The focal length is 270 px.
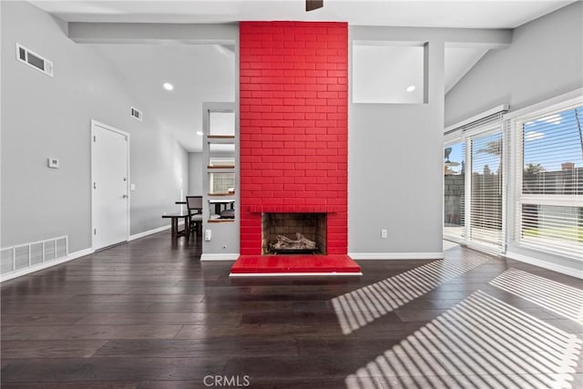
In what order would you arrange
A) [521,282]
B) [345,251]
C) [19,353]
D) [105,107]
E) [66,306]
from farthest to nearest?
[105,107], [345,251], [521,282], [66,306], [19,353]

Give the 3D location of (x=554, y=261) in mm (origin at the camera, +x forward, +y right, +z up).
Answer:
(3240, 3138, -805)

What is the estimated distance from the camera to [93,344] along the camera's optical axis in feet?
5.47

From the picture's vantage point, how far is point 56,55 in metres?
3.53

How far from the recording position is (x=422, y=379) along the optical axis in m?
1.38

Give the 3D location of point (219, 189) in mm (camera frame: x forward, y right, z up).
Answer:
(3871, -1020, 78)

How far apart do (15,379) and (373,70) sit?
17.5ft

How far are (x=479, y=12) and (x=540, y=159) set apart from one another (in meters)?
2.01

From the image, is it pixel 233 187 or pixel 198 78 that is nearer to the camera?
pixel 233 187

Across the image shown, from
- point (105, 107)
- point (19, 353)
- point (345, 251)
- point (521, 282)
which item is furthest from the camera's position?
point (105, 107)

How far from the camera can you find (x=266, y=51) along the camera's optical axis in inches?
143

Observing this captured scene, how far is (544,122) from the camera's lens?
11.2 feet

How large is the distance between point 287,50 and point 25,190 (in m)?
3.55

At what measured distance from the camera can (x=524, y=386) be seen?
133 cm

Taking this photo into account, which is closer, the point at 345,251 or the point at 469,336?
the point at 469,336

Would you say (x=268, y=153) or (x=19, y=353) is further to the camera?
(x=268, y=153)

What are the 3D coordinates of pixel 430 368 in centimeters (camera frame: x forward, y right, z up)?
(147, 75, -94)

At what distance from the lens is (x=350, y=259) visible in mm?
3416

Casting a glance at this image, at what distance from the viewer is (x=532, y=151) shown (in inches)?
141

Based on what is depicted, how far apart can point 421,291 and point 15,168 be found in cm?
442

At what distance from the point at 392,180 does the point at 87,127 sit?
4542 mm

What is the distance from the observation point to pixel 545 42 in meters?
3.35

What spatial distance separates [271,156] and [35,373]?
9.37ft
